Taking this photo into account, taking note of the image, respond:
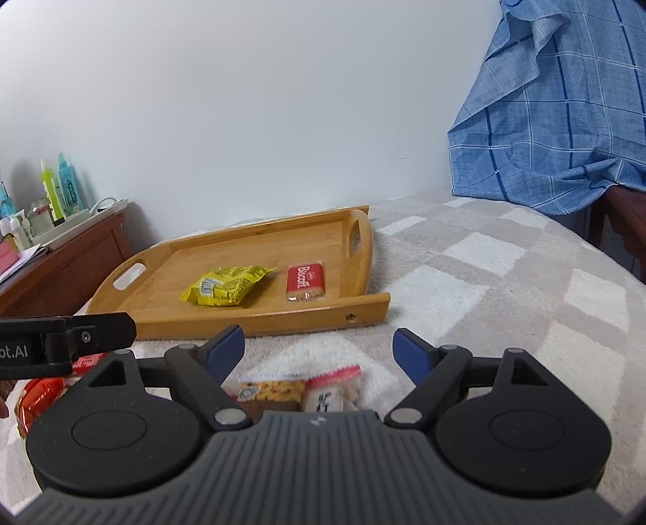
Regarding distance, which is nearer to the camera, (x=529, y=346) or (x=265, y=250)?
(x=529, y=346)

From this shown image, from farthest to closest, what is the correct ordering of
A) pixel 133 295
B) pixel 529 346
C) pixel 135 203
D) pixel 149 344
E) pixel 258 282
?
pixel 135 203 > pixel 133 295 > pixel 258 282 > pixel 149 344 > pixel 529 346

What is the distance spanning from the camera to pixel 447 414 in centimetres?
5.6

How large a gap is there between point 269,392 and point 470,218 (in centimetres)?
38.7

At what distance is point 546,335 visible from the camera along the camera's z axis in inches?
7.17

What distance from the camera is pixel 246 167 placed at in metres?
0.662

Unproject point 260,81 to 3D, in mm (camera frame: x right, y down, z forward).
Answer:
(-131, -388, 574)

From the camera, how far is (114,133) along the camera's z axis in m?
0.621

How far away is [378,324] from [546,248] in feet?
0.820

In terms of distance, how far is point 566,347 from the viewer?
16.5 cm

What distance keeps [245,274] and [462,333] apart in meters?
0.219

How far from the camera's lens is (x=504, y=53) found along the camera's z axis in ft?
1.505

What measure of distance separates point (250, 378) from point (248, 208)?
0.550m

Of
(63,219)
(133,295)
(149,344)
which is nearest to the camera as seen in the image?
(149,344)

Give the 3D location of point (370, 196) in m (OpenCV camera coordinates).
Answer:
(0.115, -0.141, 0.679)

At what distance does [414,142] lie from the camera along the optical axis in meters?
0.617

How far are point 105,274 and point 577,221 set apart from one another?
101.4cm

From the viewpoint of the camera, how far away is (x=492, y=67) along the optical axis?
489 mm

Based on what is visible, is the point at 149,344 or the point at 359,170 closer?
the point at 149,344

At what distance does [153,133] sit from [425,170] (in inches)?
26.25

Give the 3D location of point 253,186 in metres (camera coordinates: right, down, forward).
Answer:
(-0.155, -0.167, 0.681)

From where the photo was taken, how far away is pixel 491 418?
5.1cm

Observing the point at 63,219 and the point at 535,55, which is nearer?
the point at 535,55
